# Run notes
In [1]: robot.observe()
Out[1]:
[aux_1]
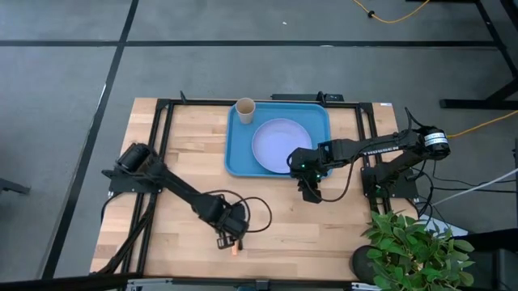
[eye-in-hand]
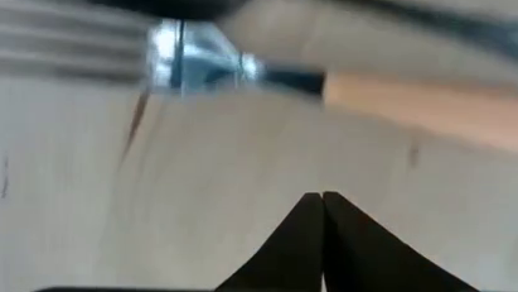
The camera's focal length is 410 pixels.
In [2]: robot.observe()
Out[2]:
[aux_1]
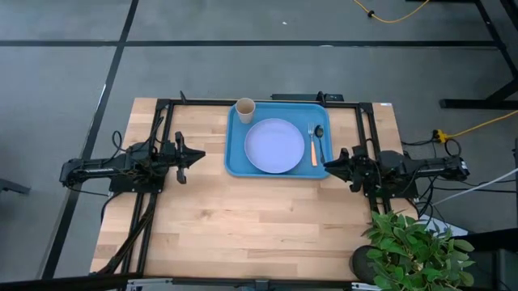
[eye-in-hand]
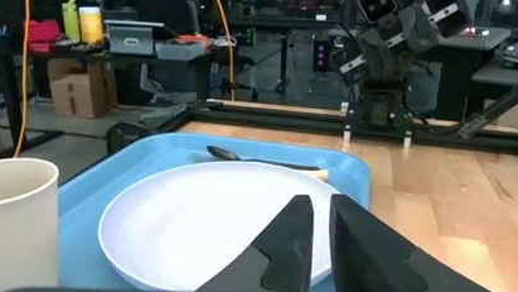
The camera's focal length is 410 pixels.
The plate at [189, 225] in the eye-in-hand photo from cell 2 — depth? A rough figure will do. The depth of the plate at [189, 225] in the eye-in-hand photo from cell 2 is 18 in.
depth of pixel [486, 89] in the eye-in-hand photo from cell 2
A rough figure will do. The depth of pixel [486, 89] in the eye-in-hand photo from cell 2 is 44 in.
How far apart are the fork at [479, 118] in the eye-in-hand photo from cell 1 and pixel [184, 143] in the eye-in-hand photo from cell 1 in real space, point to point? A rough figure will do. The distance of the fork at [479, 118] in the eye-in-hand photo from cell 1 from pixel [184, 143] in the eye-in-hand photo from cell 1 is about 4 in.
